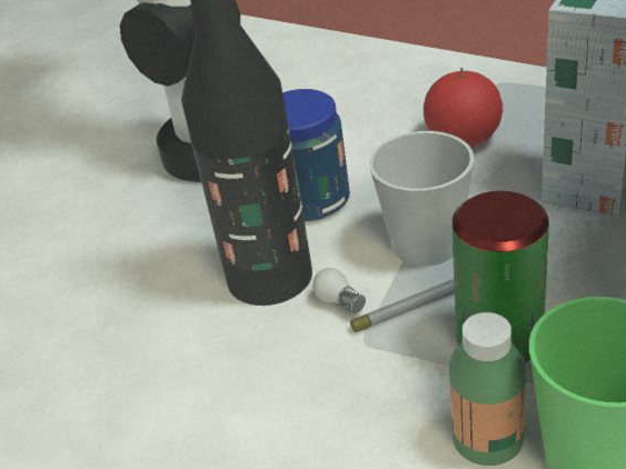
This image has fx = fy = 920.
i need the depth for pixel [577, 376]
609 millimetres.
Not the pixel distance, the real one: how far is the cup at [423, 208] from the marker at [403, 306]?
80 millimetres.
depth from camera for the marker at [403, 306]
738 millimetres.
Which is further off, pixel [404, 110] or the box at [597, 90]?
Pixel [404, 110].
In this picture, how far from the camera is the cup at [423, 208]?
735 millimetres.
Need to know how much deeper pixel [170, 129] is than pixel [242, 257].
207 millimetres.
